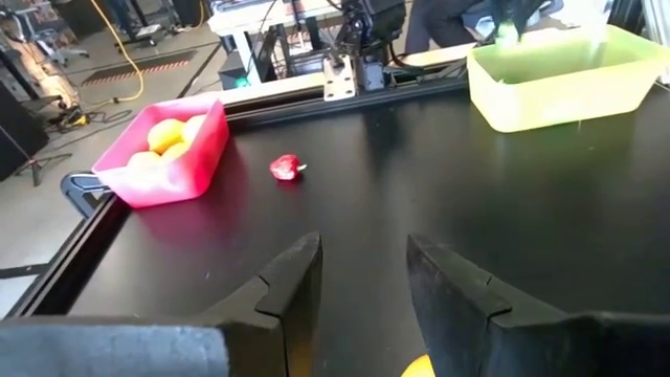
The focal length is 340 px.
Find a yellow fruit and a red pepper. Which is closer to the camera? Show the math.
Yellow fruit: pixel (163, 136), depth ~ 48.9 cm
Red pepper: pixel (287, 167), depth ~ 41.9 cm
Compare the depths: 41.9 < 48.9
Closer to the camera: red pepper
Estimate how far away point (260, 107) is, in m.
0.596
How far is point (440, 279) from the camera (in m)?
0.080
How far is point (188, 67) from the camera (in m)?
3.640
